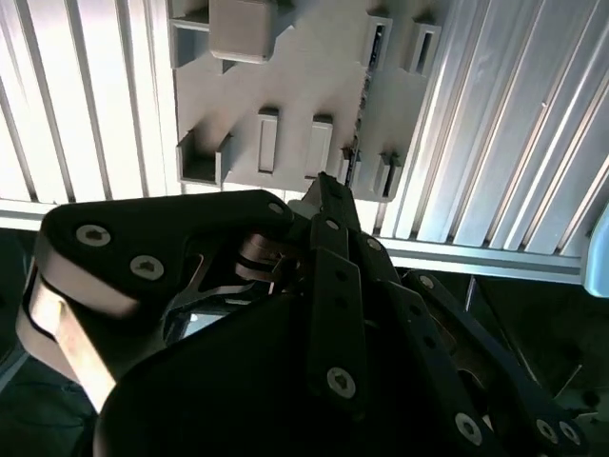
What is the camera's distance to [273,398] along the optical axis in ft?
0.215

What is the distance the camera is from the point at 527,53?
0.300 m

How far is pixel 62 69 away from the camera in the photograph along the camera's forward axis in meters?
0.318

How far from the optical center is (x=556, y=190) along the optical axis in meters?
0.362

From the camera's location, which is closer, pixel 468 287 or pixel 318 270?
pixel 318 270

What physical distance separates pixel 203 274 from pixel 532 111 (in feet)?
1.101

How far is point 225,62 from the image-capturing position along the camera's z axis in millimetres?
280

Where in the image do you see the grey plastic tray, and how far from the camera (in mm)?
(304, 86), 314 mm

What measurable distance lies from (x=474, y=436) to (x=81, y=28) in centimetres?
37.1

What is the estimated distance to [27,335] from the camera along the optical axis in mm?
86

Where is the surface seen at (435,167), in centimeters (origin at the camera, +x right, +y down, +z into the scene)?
(12.5, -5.5, 35.5)

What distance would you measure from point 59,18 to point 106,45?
38 millimetres

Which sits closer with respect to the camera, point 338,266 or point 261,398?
point 261,398

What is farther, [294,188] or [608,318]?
[608,318]

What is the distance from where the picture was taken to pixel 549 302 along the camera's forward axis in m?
1.428

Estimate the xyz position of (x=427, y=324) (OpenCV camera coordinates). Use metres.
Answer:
(0.031, 0.025, 0.094)

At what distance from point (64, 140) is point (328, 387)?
384 millimetres

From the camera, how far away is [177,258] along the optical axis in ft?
0.265
